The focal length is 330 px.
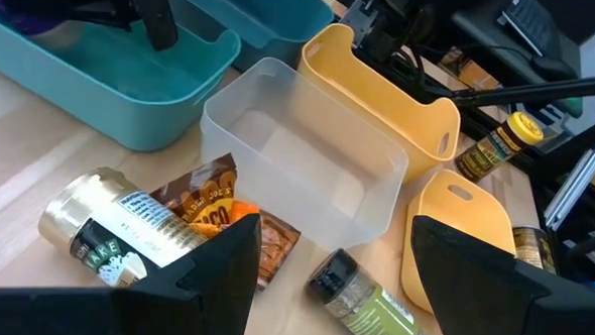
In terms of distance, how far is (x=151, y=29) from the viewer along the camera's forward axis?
0.237 metres

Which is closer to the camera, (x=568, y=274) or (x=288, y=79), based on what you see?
(x=288, y=79)

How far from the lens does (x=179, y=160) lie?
308mm

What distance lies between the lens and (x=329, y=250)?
31.9cm

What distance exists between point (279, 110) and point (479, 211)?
26.8 cm

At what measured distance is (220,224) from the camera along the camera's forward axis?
26.9 centimetres

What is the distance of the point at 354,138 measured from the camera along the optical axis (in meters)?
0.372

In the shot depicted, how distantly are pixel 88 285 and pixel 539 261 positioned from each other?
451 millimetres

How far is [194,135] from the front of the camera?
1.088ft

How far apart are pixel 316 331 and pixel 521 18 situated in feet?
3.080

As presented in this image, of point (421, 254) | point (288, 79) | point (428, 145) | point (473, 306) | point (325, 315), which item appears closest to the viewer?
point (473, 306)

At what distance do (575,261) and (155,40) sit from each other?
624 millimetres

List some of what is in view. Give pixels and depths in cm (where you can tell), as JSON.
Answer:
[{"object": "green-labelled jar", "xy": [361, 296], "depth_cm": 25.5}, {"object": "clear bin", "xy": [306, 169]}, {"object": "orange-brown packet", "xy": [237, 214]}, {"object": "silver-lidded jar", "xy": [105, 229], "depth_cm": 19.4}]

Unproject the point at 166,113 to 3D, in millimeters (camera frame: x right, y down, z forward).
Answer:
(-103, -43, 258)

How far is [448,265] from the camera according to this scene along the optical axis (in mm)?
81

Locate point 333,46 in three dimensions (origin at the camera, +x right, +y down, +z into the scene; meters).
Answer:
(0.049, -0.165, 0.449)

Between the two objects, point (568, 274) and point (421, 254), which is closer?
point (421, 254)

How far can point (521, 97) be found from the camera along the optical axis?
1.631 ft
